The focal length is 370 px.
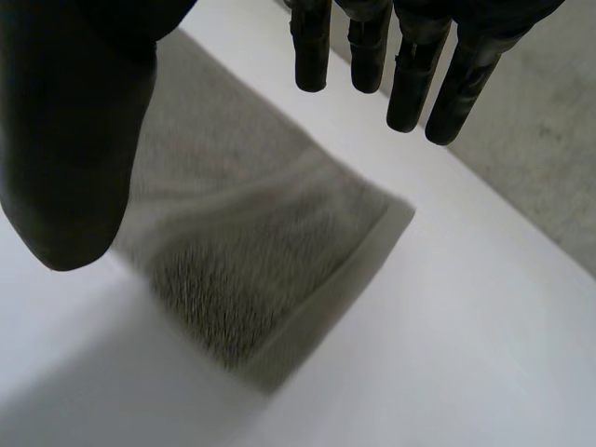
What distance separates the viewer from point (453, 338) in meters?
0.327

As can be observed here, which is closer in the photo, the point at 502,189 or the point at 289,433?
the point at 289,433

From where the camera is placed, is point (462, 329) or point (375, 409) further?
point (462, 329)

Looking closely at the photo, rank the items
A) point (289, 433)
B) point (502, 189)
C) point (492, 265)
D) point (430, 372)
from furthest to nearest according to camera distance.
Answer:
point (502, 189) > point (492, 265) > point (430, 372) > point (289, 433)

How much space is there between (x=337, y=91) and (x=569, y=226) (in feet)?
1.298

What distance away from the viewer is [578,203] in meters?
0.522

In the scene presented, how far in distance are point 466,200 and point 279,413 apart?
1.184 ft

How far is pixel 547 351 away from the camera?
0.356 meters

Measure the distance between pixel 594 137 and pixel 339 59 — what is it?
38.3cm

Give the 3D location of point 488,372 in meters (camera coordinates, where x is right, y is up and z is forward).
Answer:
(0.169, -0.132, 0.317)

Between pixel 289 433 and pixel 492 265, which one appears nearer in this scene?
pixel 289 433

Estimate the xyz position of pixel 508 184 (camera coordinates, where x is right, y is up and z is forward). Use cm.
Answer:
(33.1, 5.5, 56.3)

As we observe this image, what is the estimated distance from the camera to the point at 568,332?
38.5 centimetres

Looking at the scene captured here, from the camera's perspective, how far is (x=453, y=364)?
31.0cm

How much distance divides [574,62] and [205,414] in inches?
23.10

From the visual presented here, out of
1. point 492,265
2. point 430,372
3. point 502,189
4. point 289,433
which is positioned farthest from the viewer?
point 502,189

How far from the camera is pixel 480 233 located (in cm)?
43.2

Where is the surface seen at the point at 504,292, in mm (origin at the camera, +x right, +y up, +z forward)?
(222, -77, 385)

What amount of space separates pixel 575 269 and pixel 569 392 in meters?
0.212

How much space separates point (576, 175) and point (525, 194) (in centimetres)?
6.7

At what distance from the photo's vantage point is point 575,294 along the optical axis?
43.7cm

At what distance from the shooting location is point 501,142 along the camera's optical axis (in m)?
0.551

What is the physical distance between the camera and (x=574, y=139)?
0.500 m
